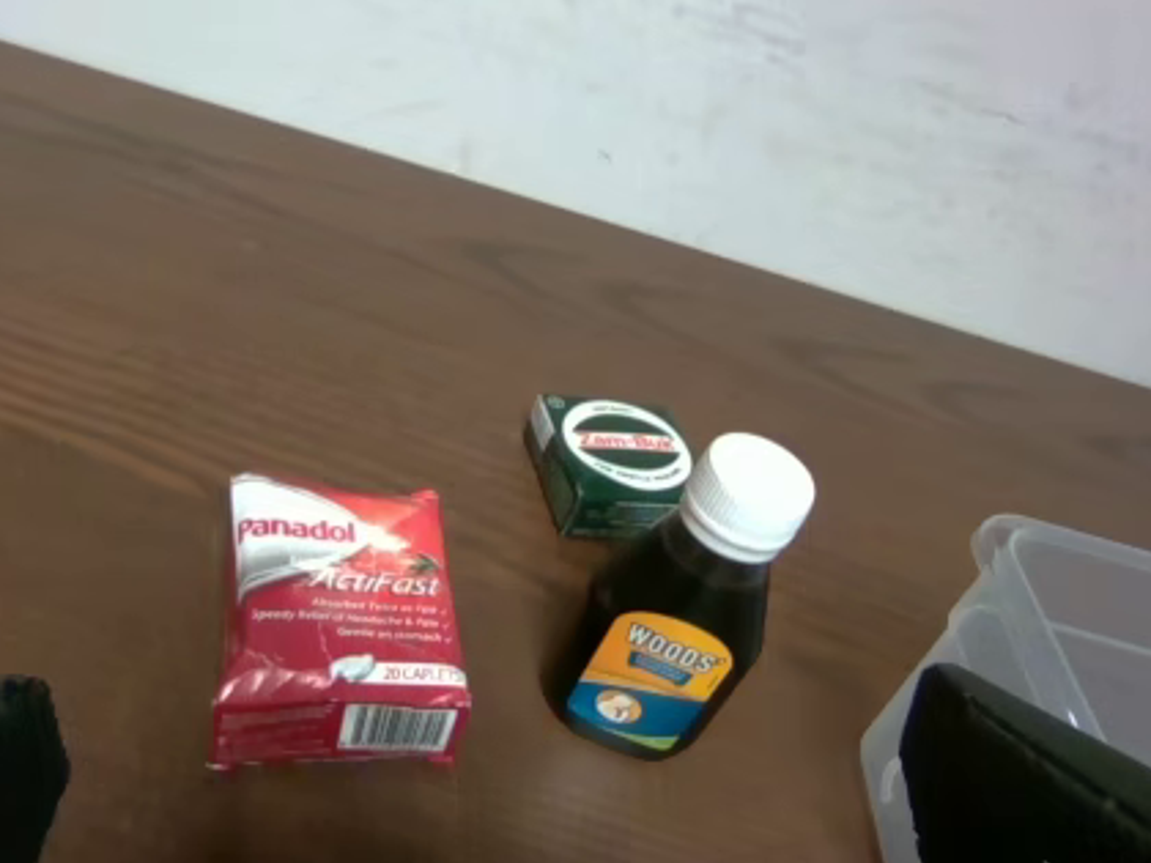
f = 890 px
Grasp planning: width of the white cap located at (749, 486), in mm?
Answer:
Close to 30 millimeters.
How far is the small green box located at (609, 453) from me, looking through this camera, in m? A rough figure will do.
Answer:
About 0.36 meters from the camera.
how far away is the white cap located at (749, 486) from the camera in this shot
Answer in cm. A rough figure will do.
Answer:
Around 22 centimeters.
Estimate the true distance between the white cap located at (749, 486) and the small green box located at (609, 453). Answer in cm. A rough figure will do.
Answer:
Roughly 14 centimeters in a straight line.
